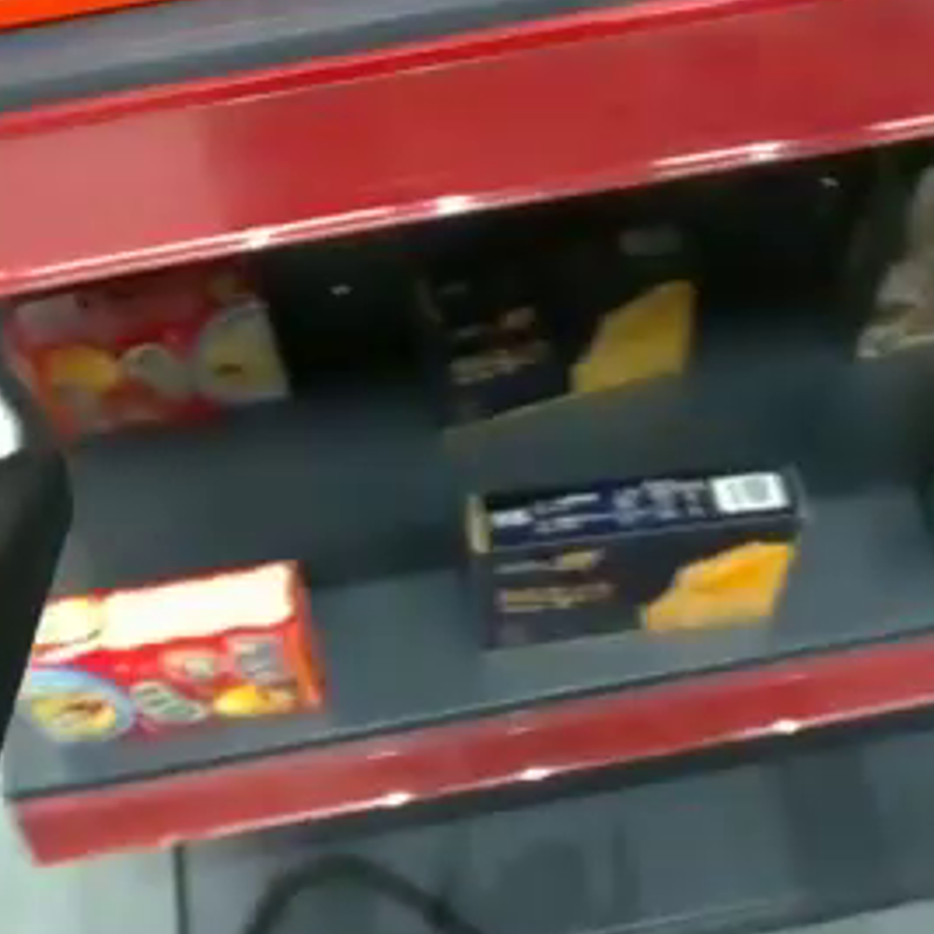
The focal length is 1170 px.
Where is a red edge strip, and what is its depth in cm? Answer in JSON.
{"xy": [669, 89], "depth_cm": 27.0}
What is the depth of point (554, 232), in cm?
65.7
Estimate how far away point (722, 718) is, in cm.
66.8
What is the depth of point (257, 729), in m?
0.63
